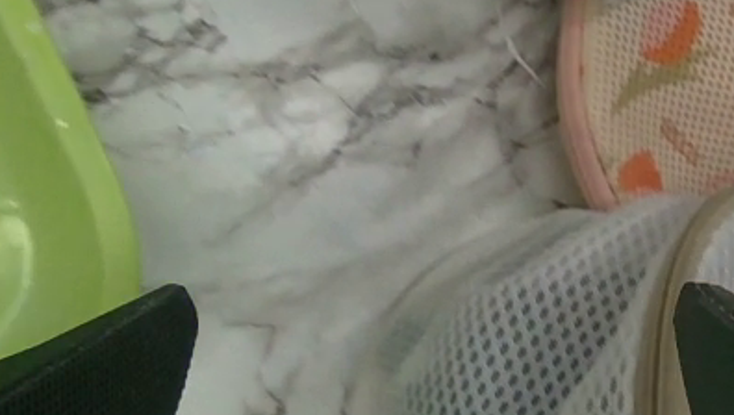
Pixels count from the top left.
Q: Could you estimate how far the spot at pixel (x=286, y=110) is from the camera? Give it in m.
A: 0.294 meters
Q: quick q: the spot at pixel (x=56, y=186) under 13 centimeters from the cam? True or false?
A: False
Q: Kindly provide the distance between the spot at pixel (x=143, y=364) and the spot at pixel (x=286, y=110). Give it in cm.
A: 17.3 centimeters
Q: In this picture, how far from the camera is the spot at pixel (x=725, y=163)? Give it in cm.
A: 29.0 centimeters
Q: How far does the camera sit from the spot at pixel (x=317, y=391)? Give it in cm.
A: 29.4 centimeters
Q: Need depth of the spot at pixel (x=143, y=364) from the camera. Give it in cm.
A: 13.1 centimeters
